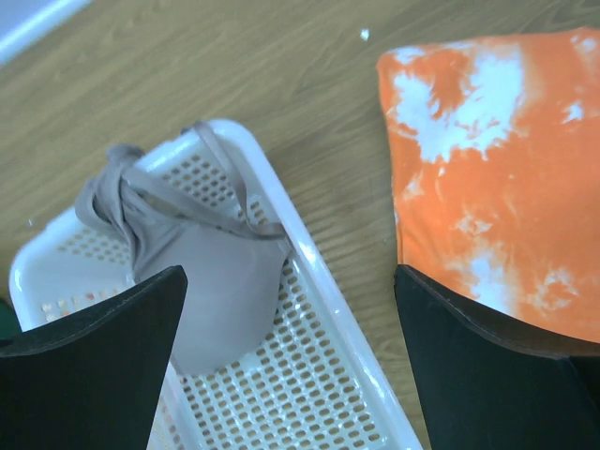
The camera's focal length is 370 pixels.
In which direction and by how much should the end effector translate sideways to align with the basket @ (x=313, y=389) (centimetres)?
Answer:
right 1.7 centimetres
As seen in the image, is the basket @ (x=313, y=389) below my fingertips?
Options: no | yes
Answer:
yes
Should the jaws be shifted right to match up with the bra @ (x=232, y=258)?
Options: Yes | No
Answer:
No
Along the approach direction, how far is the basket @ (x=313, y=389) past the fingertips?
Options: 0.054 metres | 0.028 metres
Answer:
0.028 metres
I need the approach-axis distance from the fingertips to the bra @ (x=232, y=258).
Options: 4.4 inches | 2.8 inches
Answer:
4.4 inches
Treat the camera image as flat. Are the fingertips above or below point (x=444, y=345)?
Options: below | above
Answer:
above
